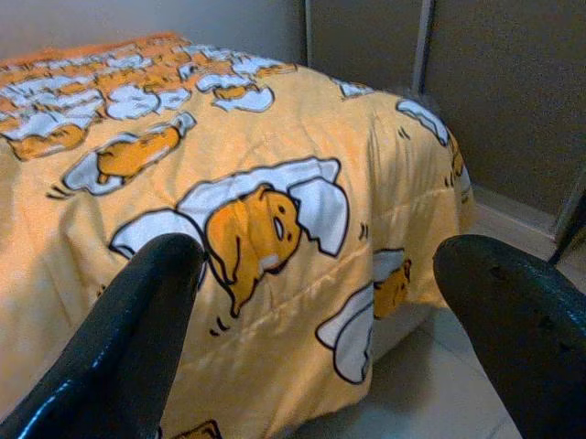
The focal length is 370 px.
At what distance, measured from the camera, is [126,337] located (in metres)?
0.062

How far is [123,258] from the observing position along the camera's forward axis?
404mm

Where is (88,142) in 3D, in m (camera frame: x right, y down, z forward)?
(-0.333, -0.125, 0.607)

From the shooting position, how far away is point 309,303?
1.683ft

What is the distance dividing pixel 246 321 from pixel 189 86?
0.561 m

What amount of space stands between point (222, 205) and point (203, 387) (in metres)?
0.224

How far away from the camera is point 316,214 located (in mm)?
498

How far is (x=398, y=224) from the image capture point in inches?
23.31

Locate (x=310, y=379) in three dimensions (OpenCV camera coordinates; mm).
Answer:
(29, 231, 529)

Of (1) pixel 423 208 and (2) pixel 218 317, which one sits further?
(1) pixel 423 208

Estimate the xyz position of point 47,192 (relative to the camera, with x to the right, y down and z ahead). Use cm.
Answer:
(-30.7, -3.2, 46.4)

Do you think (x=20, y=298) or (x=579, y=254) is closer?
(x=20, y=298)

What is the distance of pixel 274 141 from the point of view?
0.560 meters

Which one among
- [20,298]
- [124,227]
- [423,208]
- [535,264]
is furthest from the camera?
[423,208]

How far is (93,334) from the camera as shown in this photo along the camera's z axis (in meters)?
0.061

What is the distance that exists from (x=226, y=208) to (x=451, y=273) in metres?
0.387

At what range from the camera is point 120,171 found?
0.508 metres

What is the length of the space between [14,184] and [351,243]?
0.466 m

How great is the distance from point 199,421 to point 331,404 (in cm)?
19.3

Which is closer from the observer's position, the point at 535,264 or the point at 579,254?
the point at 535,264

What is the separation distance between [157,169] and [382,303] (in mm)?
422

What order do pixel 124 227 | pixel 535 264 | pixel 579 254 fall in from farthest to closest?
1. pixel 579 254
2. pixel 124 227
3. pixel 535 264

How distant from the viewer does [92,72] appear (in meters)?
1.007
